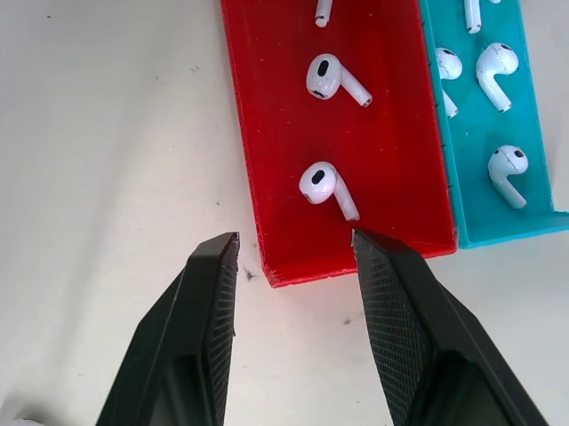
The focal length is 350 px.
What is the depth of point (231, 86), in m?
0.186
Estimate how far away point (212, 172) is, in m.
0.185
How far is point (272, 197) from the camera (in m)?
0.172
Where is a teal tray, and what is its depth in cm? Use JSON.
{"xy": [471, 135], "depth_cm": 18.5}
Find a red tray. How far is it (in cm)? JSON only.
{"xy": [382, 145], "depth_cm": 18.3}
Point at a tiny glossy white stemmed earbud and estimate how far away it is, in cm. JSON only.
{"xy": [508, 160], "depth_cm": 17.2}
